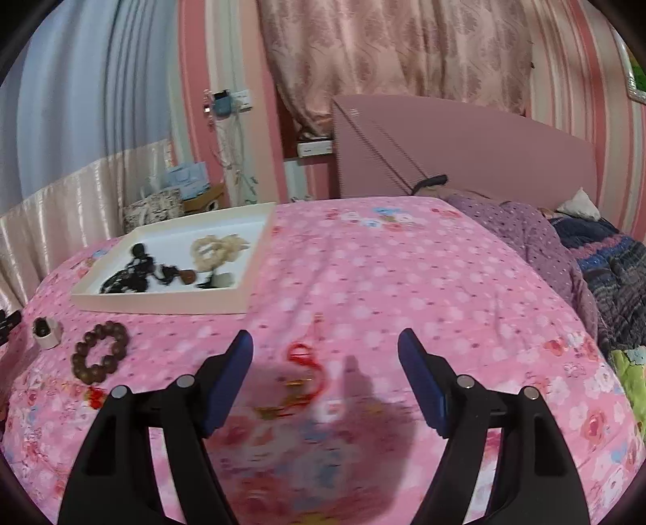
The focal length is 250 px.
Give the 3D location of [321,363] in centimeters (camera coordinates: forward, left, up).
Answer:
(18.3, 0.2, -7.5)

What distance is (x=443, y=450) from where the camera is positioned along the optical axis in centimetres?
10.9

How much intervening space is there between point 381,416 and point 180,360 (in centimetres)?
17.7

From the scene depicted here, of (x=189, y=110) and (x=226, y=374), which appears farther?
(x=189, y=110)

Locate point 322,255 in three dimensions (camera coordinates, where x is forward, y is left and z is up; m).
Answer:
(0.307, 0.002, 0.012)

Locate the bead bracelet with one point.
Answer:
(79, 360)

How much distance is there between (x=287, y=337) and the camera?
20.8 centimetres

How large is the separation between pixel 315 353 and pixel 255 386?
55 millimetres

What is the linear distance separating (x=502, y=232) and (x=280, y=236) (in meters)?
0.68

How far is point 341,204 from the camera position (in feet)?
1.48

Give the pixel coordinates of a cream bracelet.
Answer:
(208,250)

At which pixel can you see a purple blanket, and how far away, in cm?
[533,238], 59.2 cm

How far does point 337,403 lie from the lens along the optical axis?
0.15 meters

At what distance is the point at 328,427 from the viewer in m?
0.14

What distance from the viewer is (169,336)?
21.5 centimetres

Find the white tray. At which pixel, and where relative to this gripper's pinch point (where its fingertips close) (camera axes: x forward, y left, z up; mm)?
[162, 303], offset (105, 182, -6)

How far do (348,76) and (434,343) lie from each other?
1.06m

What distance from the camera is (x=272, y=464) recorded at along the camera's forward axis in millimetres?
115

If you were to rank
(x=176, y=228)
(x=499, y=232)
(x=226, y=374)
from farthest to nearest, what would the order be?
(x=499, y=232)
(x=176, y=228)
(x=226, y=374)

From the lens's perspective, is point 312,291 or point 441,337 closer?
point 441,337

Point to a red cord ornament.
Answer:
(303, 360)

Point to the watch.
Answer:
(47,331)

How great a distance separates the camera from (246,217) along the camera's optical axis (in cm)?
43.3
